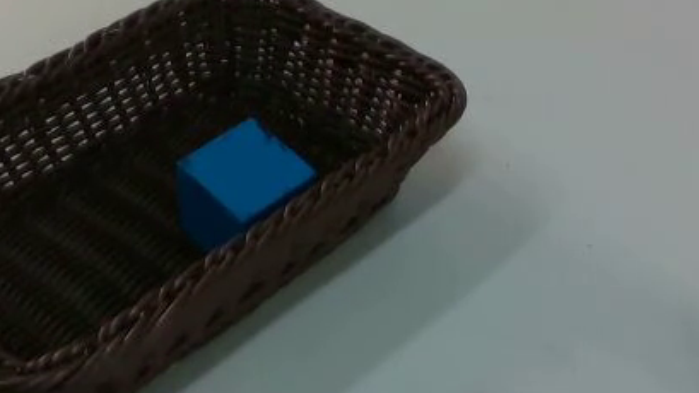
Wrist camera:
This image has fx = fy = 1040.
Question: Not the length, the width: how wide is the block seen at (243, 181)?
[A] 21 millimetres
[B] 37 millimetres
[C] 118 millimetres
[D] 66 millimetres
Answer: D

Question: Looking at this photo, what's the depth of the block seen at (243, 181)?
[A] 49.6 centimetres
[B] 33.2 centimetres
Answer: A

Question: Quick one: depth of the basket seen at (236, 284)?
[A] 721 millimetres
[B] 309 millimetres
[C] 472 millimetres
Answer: C

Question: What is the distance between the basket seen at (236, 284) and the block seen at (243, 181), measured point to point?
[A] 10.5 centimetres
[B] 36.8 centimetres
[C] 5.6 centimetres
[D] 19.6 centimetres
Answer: C

